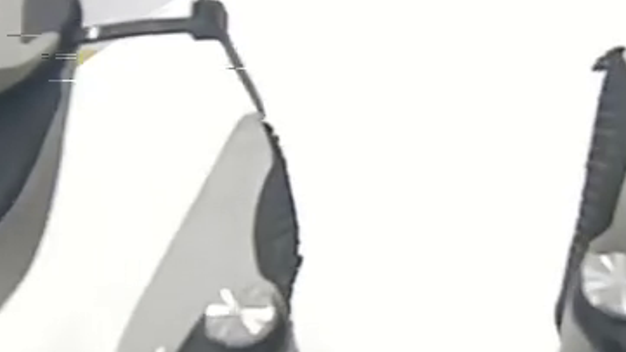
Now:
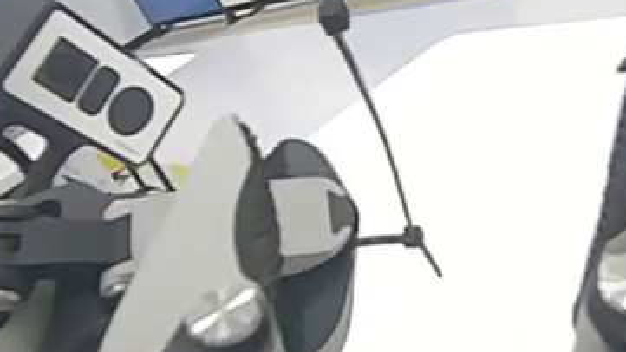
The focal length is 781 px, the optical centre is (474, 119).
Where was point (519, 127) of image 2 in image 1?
out of view
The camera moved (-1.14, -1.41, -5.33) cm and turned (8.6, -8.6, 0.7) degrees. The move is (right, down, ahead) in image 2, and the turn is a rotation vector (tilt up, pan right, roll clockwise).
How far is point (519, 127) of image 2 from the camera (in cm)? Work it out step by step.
Same point in image 1: out of view, so can't triangulate
Depth by eye ≈ 56.1 cm
